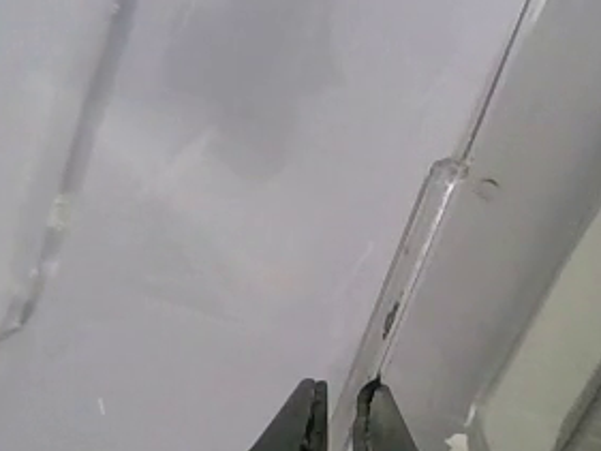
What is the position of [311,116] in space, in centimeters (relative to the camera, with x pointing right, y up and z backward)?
(0.5, 4.3, -34.5)

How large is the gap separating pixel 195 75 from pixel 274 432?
0.789 ft

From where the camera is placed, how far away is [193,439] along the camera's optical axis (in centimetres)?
39.3

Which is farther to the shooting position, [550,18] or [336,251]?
[336,251]

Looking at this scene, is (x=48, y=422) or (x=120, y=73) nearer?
(x=120, y=73)

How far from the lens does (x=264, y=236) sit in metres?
0.361

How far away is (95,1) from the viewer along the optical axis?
0.325m

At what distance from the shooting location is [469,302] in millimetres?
385

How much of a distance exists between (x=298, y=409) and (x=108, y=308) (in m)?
0.259

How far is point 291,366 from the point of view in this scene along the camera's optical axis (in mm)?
379

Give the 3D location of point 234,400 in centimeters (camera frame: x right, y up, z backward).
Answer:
(-3.0, -8.1, -38.5)

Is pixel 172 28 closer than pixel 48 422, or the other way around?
pixel 172 28

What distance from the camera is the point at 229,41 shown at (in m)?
0.332

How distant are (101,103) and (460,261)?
0.546ft

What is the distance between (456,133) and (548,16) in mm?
58

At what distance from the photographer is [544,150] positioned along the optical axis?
35.8 centimetres

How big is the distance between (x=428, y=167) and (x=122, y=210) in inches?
5.05

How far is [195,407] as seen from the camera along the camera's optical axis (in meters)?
0.387

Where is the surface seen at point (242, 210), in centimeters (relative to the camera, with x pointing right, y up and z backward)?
(-2.3, 0.6, -35.7)

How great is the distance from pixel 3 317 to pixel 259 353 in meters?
0.112

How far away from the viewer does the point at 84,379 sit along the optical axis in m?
0.385
